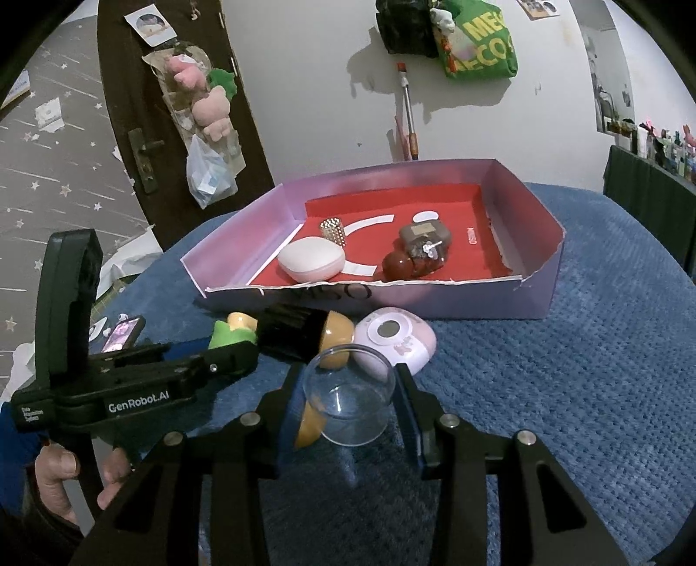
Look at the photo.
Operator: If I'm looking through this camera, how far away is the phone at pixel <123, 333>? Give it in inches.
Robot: 10.7 inches, roughly.
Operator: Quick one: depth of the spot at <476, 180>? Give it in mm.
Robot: About 293 millimeters from the camera.
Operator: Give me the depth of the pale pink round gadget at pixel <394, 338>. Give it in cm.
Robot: 15.3 centimeters.
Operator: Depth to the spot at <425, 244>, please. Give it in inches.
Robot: 8.4 inches from the camera.
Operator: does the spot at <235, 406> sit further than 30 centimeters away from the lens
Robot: No.
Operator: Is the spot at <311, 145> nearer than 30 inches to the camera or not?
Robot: No.
